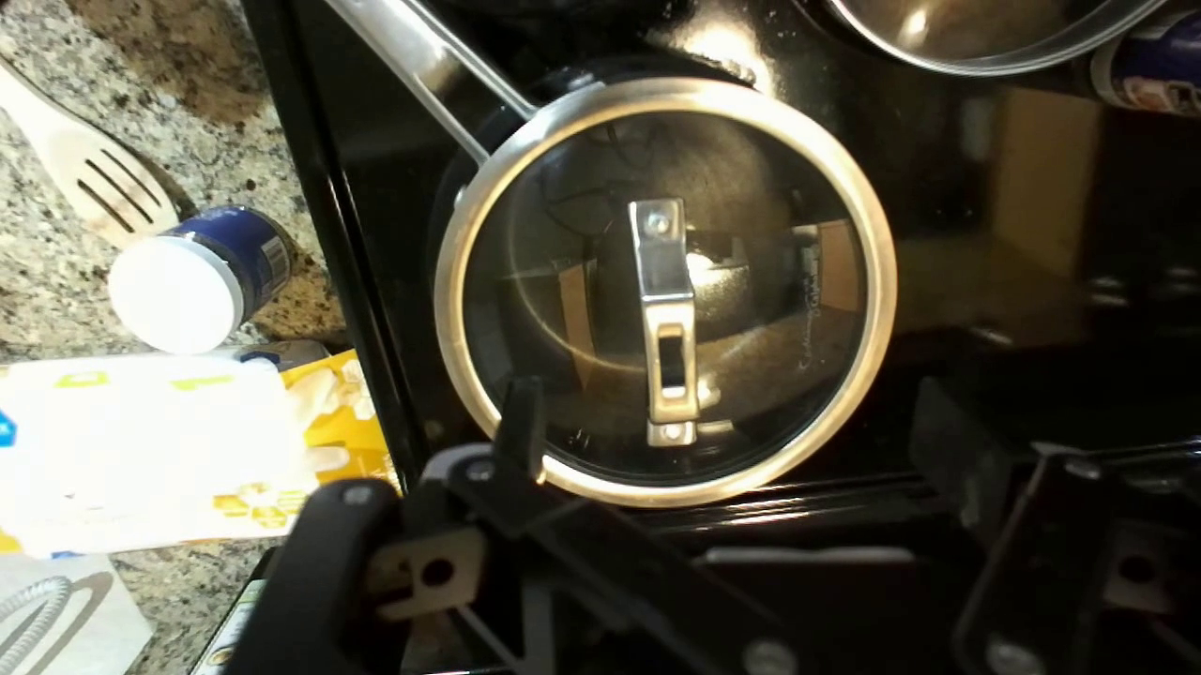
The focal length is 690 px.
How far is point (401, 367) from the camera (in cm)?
41.7
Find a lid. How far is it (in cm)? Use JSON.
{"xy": [173, 284], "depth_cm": 36.6}
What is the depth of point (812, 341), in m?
0.323
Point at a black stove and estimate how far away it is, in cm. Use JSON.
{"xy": [1036, 181], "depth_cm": 38.7}
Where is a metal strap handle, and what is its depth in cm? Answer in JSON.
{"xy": [410, 59], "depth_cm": 24.5}
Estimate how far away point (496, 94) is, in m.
0.254
